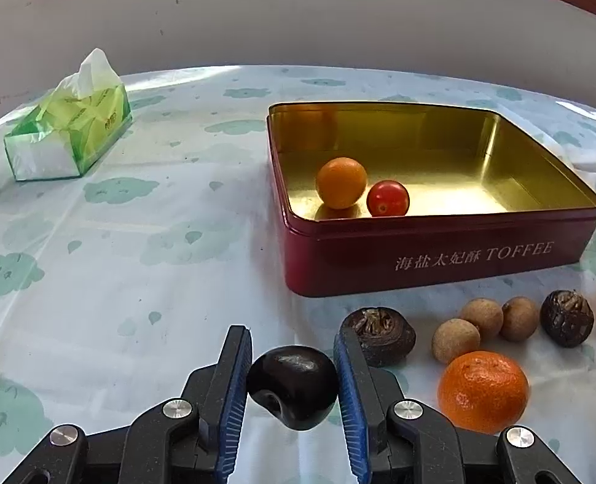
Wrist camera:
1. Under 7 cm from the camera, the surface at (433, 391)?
Nope
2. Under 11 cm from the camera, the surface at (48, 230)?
Nope
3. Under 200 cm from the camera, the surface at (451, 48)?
Yep
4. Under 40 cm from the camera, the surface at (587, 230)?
Yep
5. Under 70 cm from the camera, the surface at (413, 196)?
Yep
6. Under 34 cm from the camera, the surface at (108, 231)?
Yep
